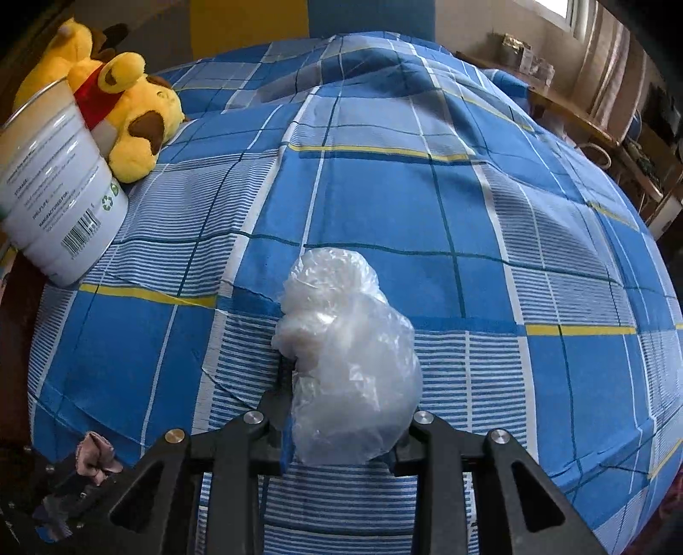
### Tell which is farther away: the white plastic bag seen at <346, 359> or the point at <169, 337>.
The point at <169, 337>.

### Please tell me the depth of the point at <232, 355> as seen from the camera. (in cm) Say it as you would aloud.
Twelve centimetres.

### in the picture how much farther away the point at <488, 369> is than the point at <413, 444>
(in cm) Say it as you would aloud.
Four centimetres.

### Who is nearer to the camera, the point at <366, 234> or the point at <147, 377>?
The point at <147, 377>.

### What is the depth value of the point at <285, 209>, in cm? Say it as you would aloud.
Seventeen centimetres.

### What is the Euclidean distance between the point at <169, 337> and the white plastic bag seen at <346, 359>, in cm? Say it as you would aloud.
Eleven centimetres.

